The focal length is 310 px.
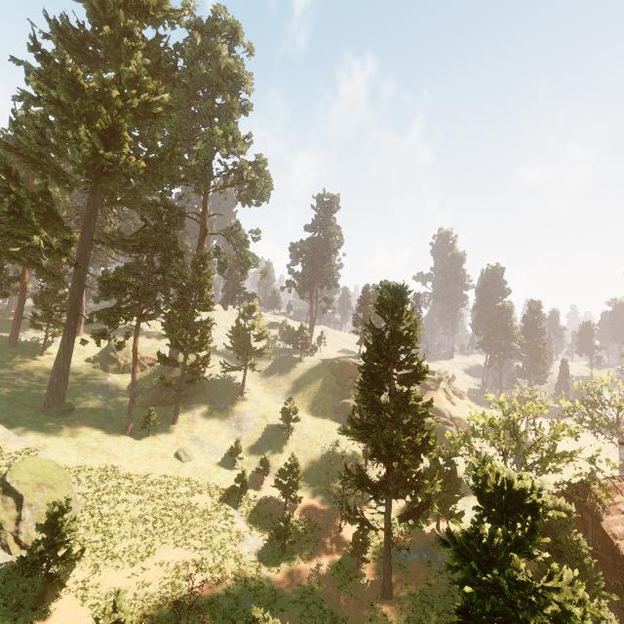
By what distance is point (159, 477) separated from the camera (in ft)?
107

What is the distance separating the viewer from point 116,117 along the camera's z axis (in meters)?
33.6

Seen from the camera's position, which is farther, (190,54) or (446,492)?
(190,54)

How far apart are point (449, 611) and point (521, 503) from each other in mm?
16538

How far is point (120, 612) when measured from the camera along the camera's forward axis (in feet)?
41.8

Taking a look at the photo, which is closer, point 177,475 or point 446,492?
point 446,492

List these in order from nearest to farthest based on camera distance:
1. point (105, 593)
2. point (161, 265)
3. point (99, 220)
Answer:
point (105, 593), point (161, 265), point (99, 220)

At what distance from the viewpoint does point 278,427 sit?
44.1m

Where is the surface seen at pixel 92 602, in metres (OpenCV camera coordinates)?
(-13.93, 18.38, 19.77)

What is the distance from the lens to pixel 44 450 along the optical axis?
99.7 ft

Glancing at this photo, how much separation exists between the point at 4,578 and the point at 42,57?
48489 millimetres

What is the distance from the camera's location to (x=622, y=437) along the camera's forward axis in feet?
125

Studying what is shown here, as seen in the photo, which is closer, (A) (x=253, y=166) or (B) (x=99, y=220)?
(A) (x=253, y=166)

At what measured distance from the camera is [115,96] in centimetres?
3509

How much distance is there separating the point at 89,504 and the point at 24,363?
29.5m

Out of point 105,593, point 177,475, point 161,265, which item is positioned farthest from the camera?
point 161,265

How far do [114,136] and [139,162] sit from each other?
3.25 meters

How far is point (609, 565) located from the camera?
23.3m

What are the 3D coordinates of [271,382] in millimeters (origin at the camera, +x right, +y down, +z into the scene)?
(-7968, 13919, 61438)

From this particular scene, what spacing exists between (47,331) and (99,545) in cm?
3756

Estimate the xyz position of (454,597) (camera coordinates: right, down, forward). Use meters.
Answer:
(10.80, 21.57, 23.59)

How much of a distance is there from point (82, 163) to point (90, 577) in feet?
125

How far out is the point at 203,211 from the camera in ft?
164
